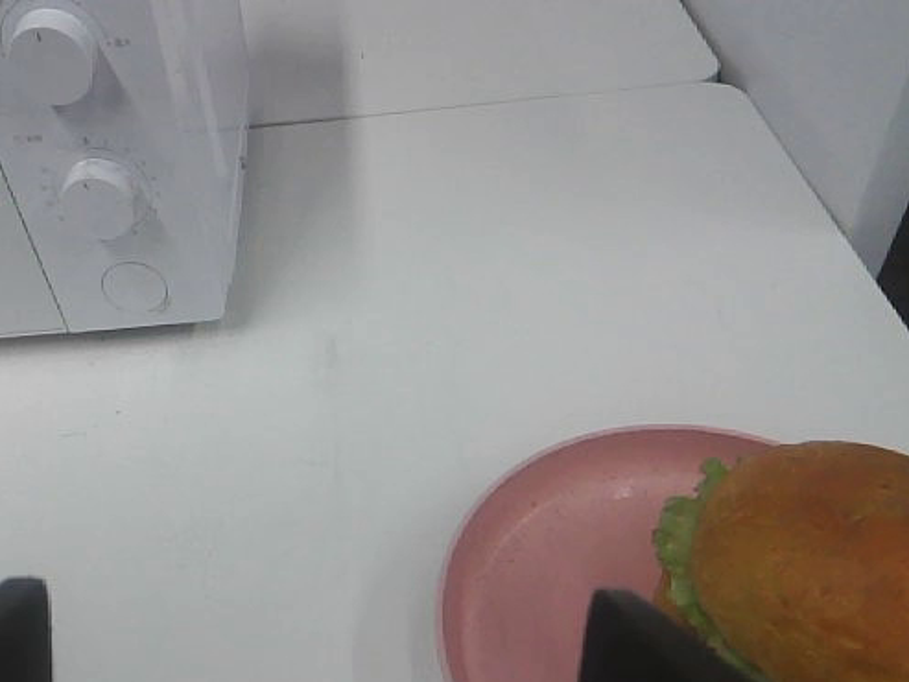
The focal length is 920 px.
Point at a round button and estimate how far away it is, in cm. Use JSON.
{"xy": [54, 47], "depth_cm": 38.9}
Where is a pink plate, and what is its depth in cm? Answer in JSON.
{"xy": [557, 533], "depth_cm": 42.4}
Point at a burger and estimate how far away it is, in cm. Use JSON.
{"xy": [788, 552], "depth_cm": 27.3}
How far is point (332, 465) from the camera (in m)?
0.467
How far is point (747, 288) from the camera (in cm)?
52.3
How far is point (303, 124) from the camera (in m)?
0.690
